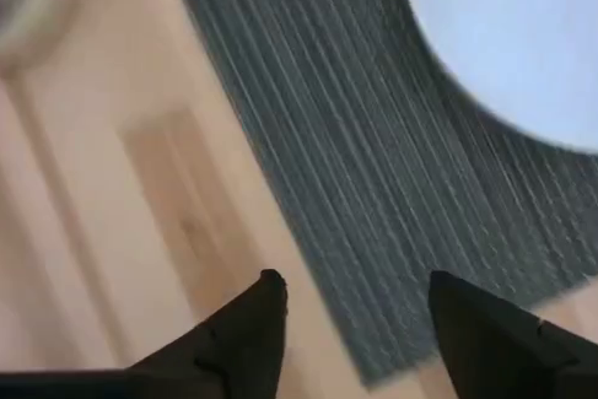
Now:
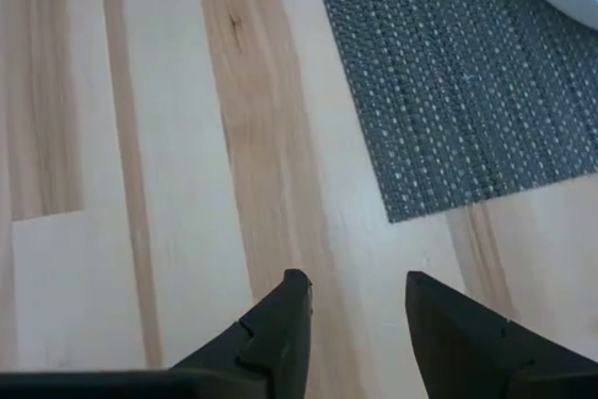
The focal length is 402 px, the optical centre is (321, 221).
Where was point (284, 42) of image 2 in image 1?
[238, 240]
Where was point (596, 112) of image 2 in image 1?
[560, 231]
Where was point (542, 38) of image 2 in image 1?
[498, 160]
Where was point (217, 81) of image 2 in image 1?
[188, 297]
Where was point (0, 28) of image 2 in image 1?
out of view
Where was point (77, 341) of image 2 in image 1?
out of view
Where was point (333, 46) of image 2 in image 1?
[285, 231]
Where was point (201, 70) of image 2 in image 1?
[171, 289]
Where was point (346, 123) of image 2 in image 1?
[312, 309]
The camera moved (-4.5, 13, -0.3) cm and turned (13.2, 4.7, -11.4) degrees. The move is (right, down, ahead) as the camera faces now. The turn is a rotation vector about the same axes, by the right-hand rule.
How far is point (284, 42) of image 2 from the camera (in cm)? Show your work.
Same point in image 1: (238, 240)
Lens distortion: small
Without the rotation = (238, 240) rotated by (-13.2, -4.7, 11.4) degrees = (188, 315)
Disparity in y = 315 - 42 = 273 px
Pixels from centre = 315 - 221 = 94 px
Depth = (focal length × move down - pixels from centre × move ahead) / disparity = (402 × 13 - 94 × (-0.3)) / 273 = (5226 - (-28.2)) / 273 = 5254.2 / 273 = 19.2 cm
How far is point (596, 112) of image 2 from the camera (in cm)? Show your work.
Same point in image 1: (560, 231)
Lens distortion: small
Without the rotation = (560, 231) rotated by (-13.2, -4.7, 11.4) degrees = (511, 368)
Disparity in y = 368 - 112 = 256 px
Pixels from centre = 368 - 221 = 147 px
Depth = (focal length × move down - pixels from centre × move ahead) / disparity = (402 × 13 - 147 × (-0.3)) / 256 = (5226 - (-44.1)) / 256 = 5270.1 / 256 = 20.6 cm
